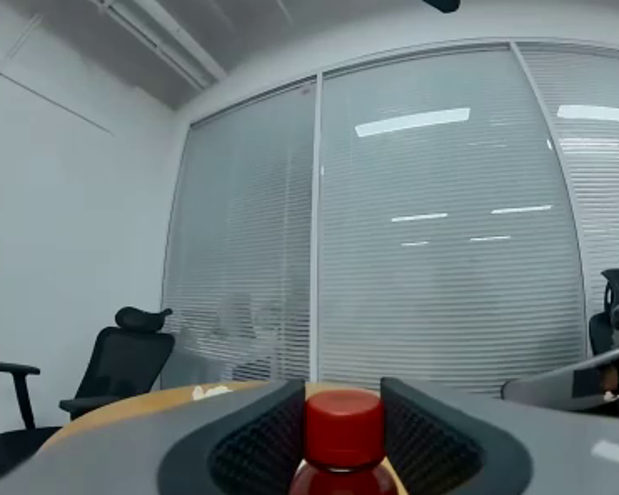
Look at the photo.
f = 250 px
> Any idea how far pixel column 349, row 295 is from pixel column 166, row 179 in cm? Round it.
I get 165 centimeters.
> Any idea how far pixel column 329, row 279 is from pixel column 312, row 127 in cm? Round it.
I get 83 centimeters.
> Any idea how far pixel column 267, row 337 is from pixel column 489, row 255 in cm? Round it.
I get 103 centimeters.
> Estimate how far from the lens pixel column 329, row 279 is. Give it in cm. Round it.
108 centimeters or so.
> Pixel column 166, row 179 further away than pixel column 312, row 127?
Yes
